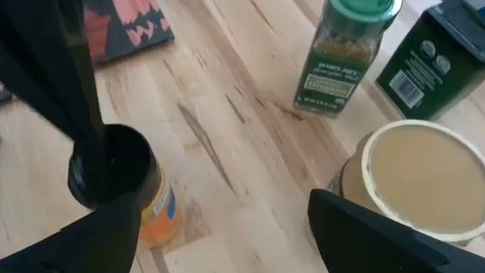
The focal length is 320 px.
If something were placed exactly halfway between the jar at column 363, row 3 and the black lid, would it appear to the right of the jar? yes
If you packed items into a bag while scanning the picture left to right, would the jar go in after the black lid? no
